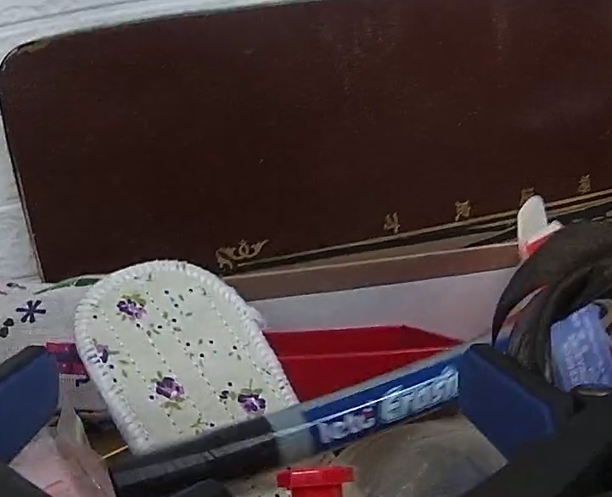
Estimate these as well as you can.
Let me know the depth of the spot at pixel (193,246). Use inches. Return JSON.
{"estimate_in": 20.4}
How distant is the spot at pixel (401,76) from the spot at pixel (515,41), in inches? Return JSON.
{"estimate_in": 4.5}
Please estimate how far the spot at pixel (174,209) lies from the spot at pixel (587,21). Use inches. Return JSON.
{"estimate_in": 16.3}
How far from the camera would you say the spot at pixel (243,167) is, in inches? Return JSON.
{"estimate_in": 19.9}
